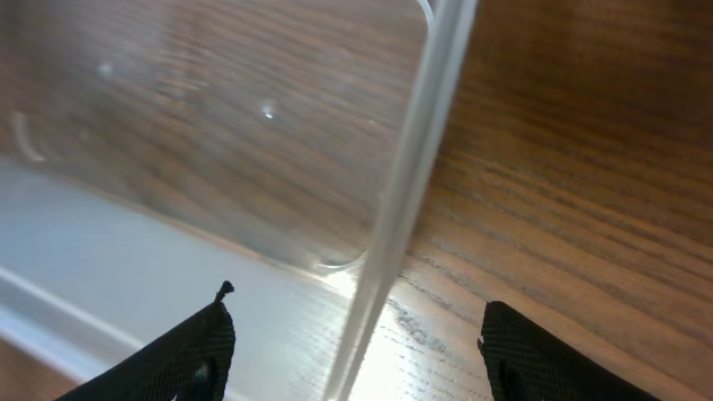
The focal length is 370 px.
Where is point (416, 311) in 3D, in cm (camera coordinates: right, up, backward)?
(2.9, -5.4, -17.8)

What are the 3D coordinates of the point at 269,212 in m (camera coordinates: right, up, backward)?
(-0.047, -0.006, -0.199)

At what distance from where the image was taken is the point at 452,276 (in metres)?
0.17

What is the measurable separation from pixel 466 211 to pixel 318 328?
0.10m

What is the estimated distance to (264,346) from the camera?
0.680 feet

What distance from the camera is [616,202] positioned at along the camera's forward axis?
0.15 m

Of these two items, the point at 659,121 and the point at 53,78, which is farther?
the point at 53,78

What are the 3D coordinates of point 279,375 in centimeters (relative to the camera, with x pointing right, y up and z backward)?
(-4.3, -9.9, -20.5)

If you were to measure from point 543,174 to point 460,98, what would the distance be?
0.161 ft

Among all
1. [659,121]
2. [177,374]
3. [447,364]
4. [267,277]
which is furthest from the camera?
[267,277]

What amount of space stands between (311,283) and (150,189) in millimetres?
119

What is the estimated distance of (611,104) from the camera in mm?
147

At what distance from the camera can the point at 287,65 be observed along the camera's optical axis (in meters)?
0.19

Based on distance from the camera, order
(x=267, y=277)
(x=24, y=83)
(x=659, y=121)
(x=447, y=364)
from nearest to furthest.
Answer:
(x=659, y=121), (x=447, y=364), (x=267, y=277), (x=24, y=83)

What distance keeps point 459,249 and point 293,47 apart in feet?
0.43

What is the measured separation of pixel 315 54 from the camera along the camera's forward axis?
184 mm

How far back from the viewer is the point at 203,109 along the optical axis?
0.682 ft

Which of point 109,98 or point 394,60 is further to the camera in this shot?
point 109,98

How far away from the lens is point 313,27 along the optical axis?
18.4cm

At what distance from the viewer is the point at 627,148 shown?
147mm

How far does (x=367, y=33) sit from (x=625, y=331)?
17.4cm

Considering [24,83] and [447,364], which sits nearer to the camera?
[447,364]
